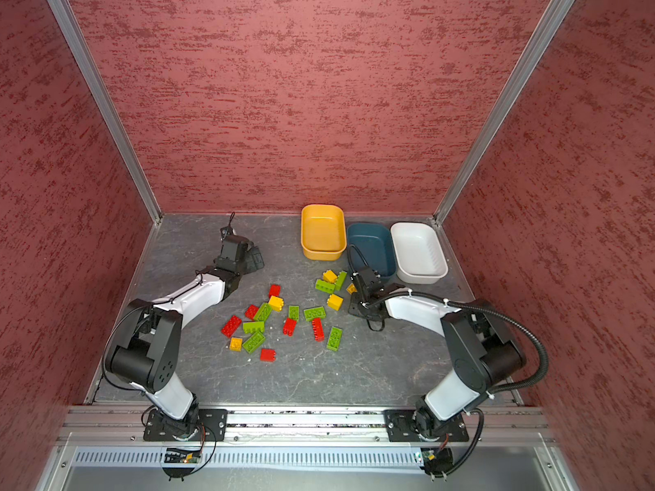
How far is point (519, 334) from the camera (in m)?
0.85
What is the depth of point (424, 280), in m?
1.03
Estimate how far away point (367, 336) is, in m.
0.91
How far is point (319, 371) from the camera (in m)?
0.84
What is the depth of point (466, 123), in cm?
96.9
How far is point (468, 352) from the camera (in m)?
0.47
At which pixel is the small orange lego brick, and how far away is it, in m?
(236, 344), 0.884 m
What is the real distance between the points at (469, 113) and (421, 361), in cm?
78.3
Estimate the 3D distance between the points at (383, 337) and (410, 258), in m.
0.30
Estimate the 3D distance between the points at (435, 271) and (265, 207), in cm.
70.2
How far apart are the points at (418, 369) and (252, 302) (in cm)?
53.6
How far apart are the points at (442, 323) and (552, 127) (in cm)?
65.1
